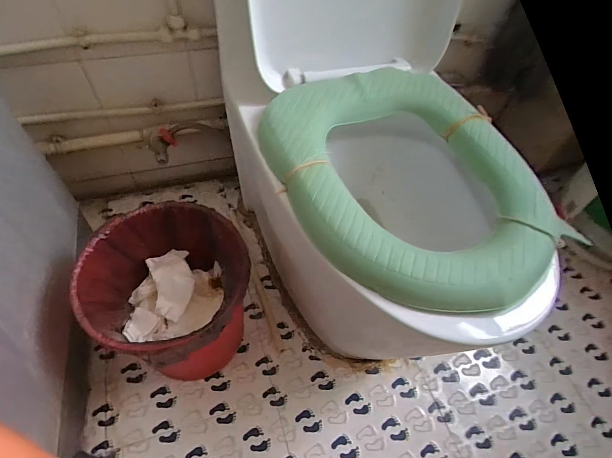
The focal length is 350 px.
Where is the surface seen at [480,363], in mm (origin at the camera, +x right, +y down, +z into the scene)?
(350, 270, 699)

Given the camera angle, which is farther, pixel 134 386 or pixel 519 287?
pixel 134 386

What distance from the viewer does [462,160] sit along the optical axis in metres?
0.524

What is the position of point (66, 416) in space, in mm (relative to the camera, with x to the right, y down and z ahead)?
(-363, 285, 530)

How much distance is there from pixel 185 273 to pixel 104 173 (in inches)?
16.49

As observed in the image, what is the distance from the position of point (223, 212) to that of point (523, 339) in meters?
0.744

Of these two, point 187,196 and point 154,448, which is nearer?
point 154,448

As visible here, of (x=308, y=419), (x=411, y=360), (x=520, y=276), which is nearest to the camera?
(x=520, y=276)

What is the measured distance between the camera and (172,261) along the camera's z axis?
621 mm

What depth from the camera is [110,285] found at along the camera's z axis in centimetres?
56.8

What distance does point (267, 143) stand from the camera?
0.477 meters

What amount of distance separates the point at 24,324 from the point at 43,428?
0.447 feet

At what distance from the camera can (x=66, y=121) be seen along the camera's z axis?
0.713 metres

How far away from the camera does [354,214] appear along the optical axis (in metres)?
0.407

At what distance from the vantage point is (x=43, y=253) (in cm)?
53.3

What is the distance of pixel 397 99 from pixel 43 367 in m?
0.646

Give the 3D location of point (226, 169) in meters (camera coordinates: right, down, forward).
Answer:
(-0.215, -0.162, 0.950)

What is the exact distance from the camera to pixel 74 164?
797mm

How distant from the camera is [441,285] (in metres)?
0.369

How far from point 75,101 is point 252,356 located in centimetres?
62.4

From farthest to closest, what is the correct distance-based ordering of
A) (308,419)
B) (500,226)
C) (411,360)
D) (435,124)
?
(411,360) → (308,419) → (435,124) → (500,226)

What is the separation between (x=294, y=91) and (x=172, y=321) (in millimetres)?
431

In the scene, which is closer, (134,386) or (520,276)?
(520,276)
